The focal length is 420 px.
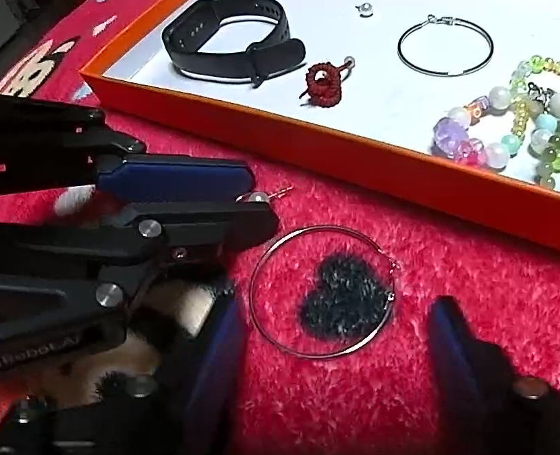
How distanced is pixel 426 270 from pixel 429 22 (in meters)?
0.138

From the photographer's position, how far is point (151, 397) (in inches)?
3.04

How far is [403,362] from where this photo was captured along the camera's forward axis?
11.3 centimetres

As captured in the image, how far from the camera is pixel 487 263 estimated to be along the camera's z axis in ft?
0.395

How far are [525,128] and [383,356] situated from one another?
0.319 feet

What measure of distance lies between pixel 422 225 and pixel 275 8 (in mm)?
153

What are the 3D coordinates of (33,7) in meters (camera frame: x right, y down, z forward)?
(-2.610, -2.135, 3.341)

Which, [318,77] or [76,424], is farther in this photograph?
[318,77]

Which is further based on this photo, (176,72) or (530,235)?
(176,72)

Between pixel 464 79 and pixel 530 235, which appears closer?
pixel 530 235

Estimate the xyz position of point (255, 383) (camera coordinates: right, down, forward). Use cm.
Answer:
(-0.8, 4.7, 12.2)

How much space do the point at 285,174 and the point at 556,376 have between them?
119 millimetres

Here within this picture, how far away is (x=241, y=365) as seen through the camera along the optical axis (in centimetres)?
12.6

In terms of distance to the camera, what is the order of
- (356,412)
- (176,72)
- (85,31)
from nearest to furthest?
(356,412), (176,72), (85,31)

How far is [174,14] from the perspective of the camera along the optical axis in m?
0.255

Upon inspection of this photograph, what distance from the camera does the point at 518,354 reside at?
4.04 inches

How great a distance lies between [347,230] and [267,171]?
44 mm

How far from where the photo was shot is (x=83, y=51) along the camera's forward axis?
323mm

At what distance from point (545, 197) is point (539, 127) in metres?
0.051

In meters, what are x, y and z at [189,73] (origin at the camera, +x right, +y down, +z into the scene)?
(-0.054, -0.087, 0.228)

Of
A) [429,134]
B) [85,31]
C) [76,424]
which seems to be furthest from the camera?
[85,31]

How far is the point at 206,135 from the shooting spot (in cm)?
18.6

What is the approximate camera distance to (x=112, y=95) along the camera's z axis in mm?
215
